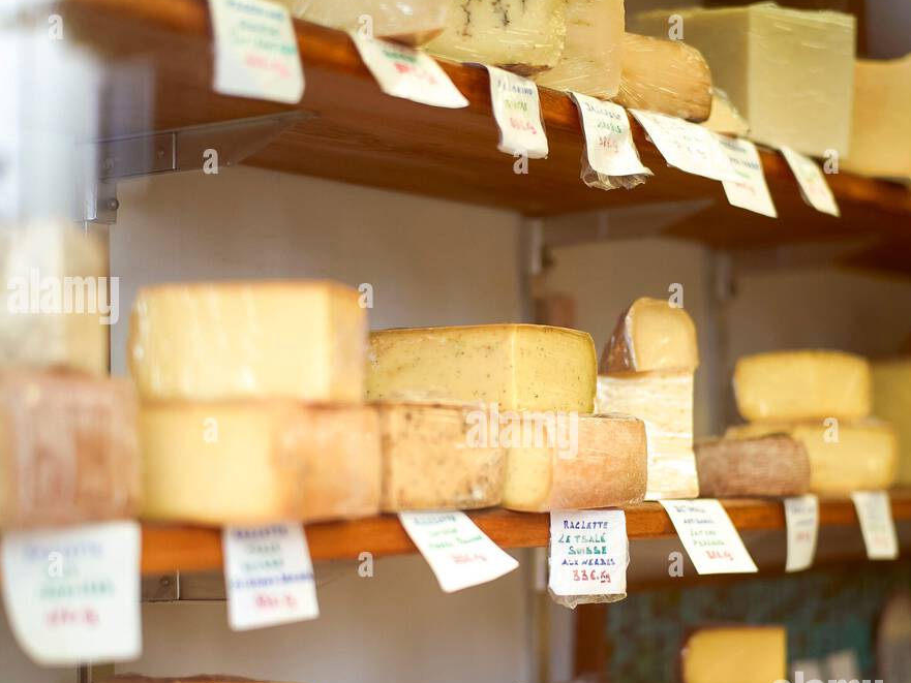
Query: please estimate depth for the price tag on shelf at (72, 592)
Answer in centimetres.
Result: about 107.1 centimeters
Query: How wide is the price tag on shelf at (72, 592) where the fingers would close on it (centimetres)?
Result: about 8.5 centimeters
